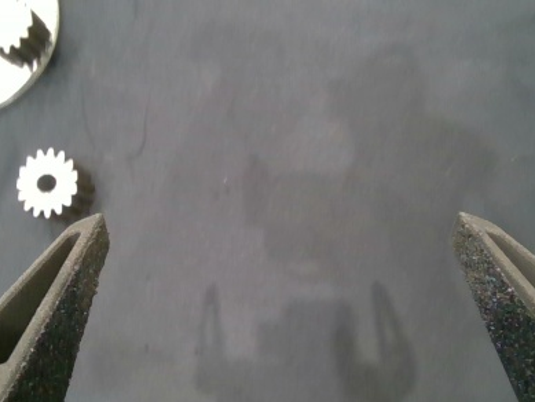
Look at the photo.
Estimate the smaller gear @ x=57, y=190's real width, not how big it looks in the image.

Maybe 4.6 centimeters.

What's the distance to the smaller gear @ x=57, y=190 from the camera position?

Roughly 28.4 centimeters.

